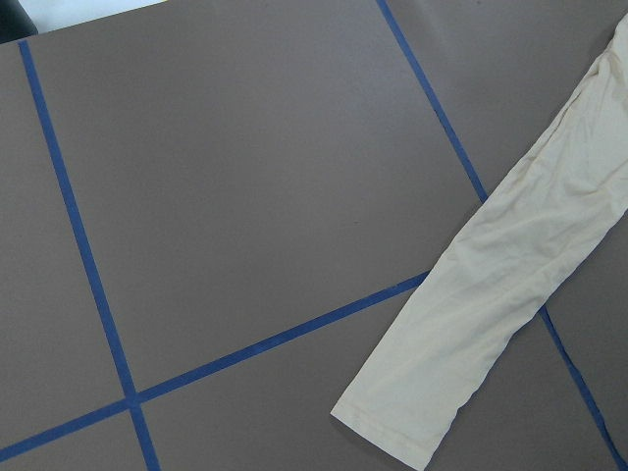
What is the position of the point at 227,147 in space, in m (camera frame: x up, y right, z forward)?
(0.094, -0.091, 0.474)

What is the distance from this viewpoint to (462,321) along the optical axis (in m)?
0.449

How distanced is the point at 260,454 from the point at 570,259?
0.365 metres

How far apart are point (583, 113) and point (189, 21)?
46.5 centimetres

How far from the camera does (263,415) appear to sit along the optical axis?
41.1 centimetres

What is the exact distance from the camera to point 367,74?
1.695 feet

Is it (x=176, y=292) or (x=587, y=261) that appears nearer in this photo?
(x=176, y=292)

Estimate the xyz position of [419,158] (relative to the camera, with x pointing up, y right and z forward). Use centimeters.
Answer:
(8.7, 11.4, 49.6)

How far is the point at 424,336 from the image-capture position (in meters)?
0.442

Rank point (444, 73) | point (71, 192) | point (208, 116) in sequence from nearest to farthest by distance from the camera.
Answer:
point (71, 192)
point (208, 116)
point (444, 73)

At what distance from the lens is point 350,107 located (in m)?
0.503

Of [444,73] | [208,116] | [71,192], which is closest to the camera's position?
[71,192]

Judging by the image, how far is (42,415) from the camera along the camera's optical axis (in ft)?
1.282

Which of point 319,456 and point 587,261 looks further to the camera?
point 587,261

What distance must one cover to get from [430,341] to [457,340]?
0.028 metres

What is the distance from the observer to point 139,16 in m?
0.504

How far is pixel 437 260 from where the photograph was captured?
1.534 ft

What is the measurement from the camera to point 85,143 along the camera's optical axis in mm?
458

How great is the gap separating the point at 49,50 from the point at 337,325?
1.364 ft

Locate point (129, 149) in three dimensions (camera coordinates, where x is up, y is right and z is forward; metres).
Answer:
(0.090, -0.188, 0.462)

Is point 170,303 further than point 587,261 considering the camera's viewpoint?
No

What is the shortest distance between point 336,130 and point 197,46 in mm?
179

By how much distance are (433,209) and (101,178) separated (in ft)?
1.110
